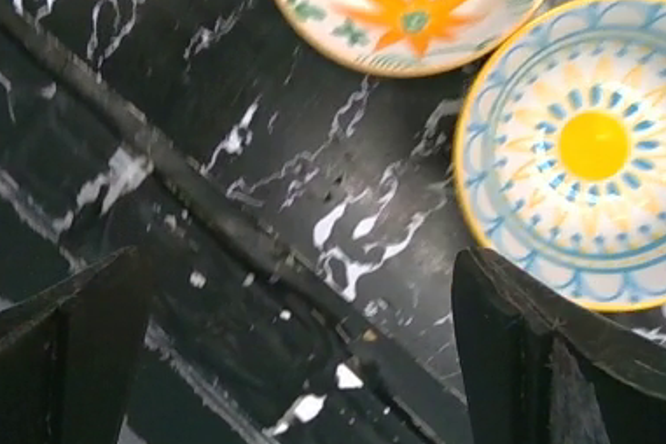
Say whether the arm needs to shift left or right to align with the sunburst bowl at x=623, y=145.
Right.
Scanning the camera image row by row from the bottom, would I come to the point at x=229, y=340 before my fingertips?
Yes.
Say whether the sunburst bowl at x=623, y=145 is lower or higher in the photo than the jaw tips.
Higher.
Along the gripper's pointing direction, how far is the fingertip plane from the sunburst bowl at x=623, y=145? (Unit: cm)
About 12.1cm.
